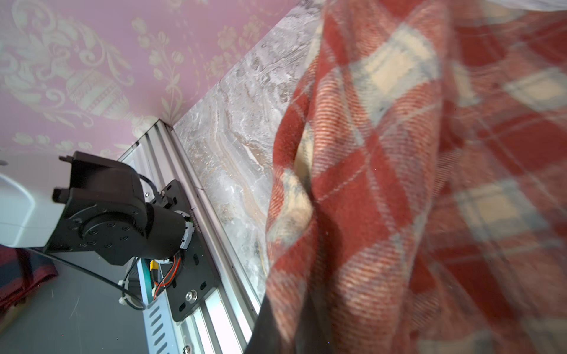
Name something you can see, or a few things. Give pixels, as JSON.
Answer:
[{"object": "plaid cloth", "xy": [399, 183]}]

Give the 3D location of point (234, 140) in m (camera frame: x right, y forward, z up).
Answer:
(-0.087, 0.351, 0.055)

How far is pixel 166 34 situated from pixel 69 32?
0.147m

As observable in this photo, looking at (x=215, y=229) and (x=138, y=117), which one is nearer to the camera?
(x=215, y=229)

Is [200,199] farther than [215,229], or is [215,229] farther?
[200,199]

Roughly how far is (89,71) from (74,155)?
28.3 centimetres

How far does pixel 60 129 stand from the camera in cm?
39.4

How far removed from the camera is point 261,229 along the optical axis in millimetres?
258

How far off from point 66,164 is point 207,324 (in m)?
0.213

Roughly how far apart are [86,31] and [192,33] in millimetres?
174

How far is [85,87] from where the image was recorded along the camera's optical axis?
0.380 m

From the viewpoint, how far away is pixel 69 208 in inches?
6.73

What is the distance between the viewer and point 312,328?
0.209ft

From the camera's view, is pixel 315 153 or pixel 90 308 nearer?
pixel 315 153

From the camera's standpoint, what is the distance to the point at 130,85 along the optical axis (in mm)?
417

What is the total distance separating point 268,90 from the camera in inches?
14.59

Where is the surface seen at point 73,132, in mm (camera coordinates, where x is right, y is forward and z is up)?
(-430, 407, 78)

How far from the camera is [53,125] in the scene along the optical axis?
1.263 ft
